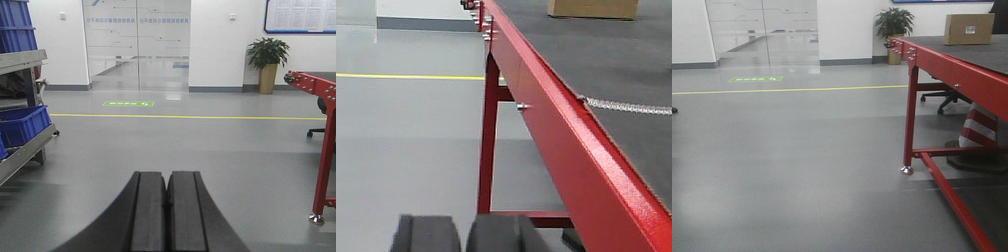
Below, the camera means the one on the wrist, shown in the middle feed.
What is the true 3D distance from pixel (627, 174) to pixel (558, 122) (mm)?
189 mm
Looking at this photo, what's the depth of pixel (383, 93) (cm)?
320 cm
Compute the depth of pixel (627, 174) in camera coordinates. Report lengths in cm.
50 cm
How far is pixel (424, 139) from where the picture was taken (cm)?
256 cm
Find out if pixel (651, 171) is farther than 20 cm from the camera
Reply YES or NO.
YES
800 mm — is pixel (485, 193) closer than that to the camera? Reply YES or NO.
NO
